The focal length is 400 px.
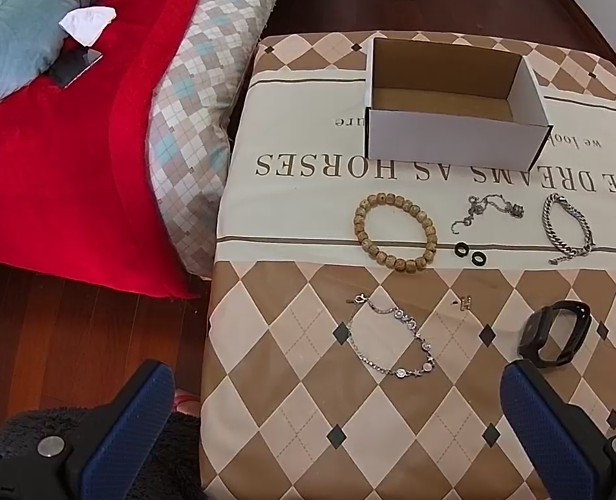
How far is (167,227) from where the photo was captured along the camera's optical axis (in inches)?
19.28

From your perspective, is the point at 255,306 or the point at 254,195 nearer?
the point at 255,306

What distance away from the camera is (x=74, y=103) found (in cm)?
42.0

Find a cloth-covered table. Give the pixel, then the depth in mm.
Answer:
(306,427), 284 mm

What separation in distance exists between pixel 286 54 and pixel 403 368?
1.405ft

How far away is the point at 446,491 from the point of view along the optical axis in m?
0.248

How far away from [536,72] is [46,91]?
0.695 metres

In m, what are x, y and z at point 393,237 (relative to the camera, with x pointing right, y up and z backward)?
(0.077, 0.011, -0.352)

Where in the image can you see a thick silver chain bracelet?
[565,224]

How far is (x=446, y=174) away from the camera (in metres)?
0.379

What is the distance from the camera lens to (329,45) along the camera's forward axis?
499 millimetres

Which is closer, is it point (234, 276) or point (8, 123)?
point (234, 276)

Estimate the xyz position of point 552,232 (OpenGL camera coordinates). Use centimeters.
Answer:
(23.6, 1.6, -33.2)

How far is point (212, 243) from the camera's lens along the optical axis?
52.3 cm

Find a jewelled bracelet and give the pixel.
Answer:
(397, 340)

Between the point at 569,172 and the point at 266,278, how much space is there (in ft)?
1.125

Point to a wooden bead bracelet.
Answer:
(395, 233)

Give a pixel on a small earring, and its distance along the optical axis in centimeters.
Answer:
(463, 303), 31.2 centimeters

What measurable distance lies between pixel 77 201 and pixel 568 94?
2.254 feet

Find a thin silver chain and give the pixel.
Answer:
(491, 208)

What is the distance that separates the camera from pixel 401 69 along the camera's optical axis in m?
0.417

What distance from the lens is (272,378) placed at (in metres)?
0.306

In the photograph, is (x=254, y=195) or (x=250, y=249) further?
(x=254, y=195)
